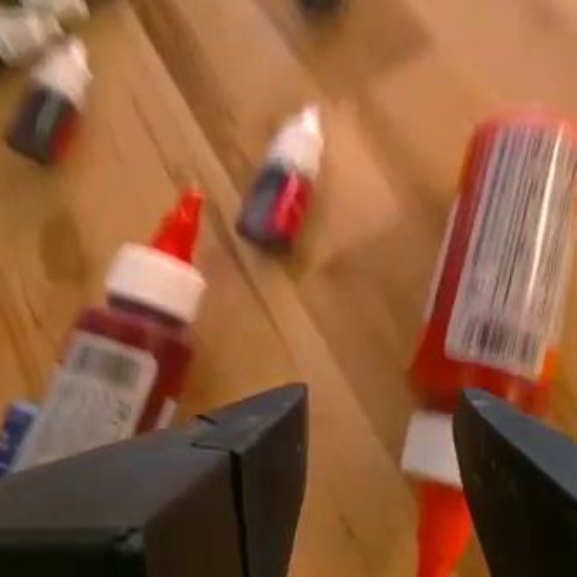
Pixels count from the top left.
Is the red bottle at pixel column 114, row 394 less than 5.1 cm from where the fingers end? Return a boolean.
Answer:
False
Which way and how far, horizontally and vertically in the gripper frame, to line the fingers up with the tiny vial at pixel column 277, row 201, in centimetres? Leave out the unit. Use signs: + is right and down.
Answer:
[-2.9, -2.7]
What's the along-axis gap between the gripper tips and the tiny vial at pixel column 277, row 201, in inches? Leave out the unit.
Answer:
3.0
